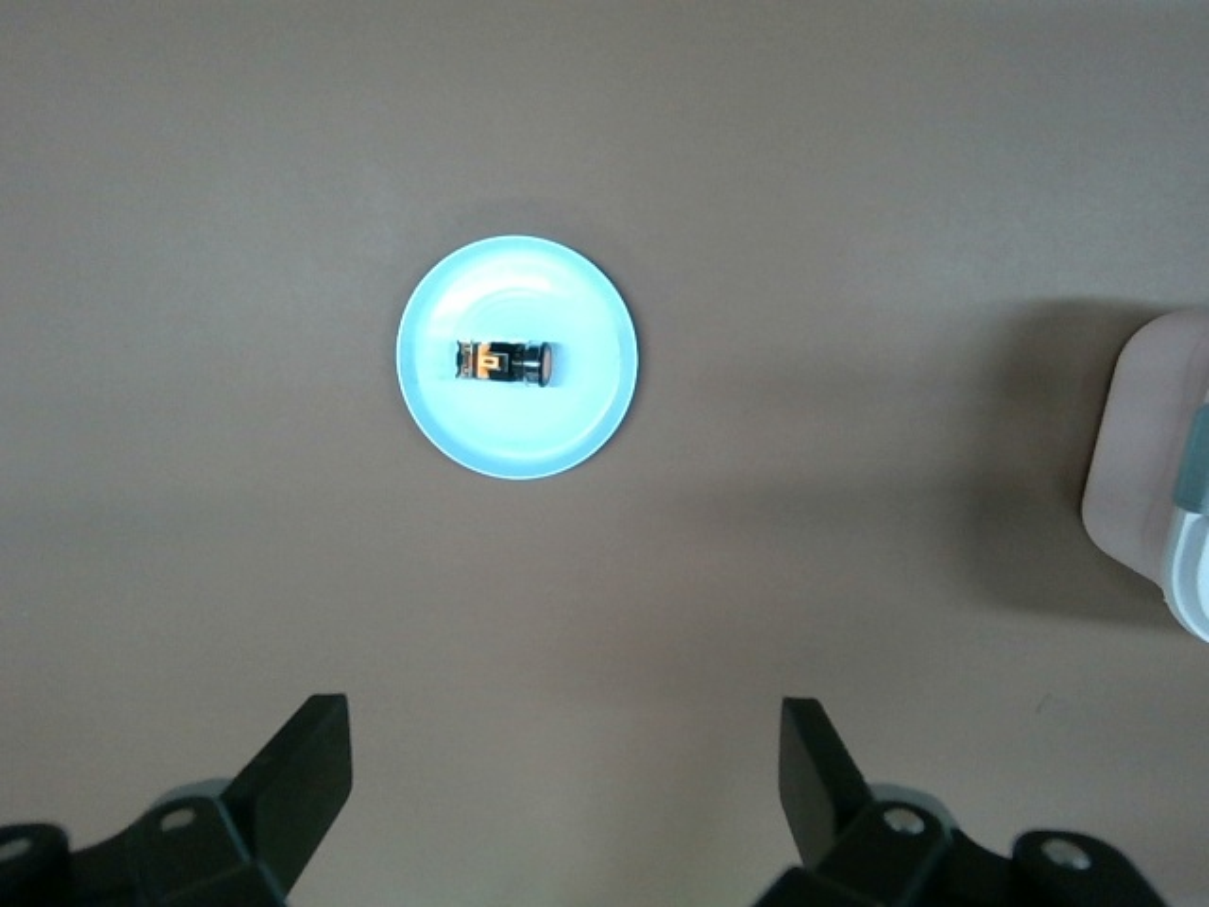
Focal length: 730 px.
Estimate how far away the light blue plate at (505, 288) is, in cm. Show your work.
Real span ≈ 18.6 cm
Edges: (517, 237), (517, 479)
Span in the image = 479 − 237 = 242 px
Depth = focal length × real span / span in the image = 730 × 18.6 / 242 = 56.1 cm
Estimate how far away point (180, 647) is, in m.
0.637
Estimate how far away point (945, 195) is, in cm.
54.9
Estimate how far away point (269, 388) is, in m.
0.591
